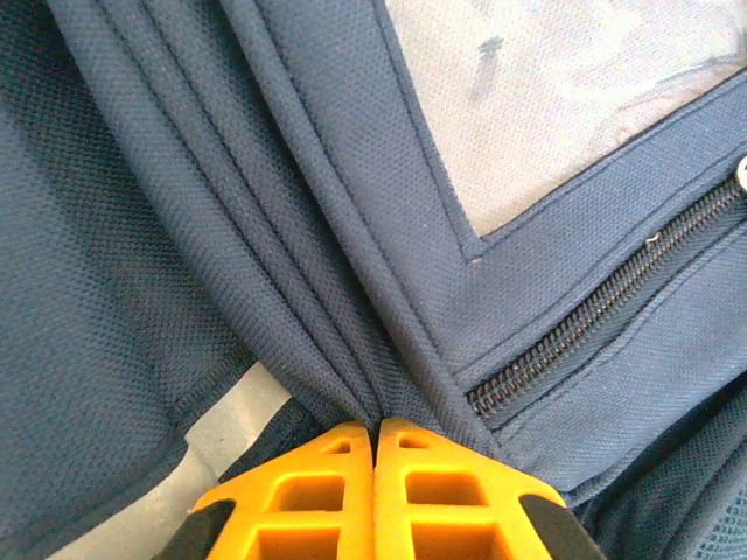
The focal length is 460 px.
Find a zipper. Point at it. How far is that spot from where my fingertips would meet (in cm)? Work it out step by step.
Where the fingertips would meet: pixel (372, 443), depth: about 9.4 cm
Zipper: pixel (605, 312), depth: about 10.8 cm
Ahead = object depth - fingertip depth = 10.8 - 9.4 = 1.4 cm
Right of the fingertips: about 5.6 cm
Down from the fingertips: about -2.6 cm
Distance = sqrt(ahead^2 + right^2 + down^2) = sqrt(1.4^2 + 5.6^2 + (-2.6)^2) = 6.3 cm
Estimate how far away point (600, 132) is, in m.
0.113
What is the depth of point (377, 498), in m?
0.063
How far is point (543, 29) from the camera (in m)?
0.107
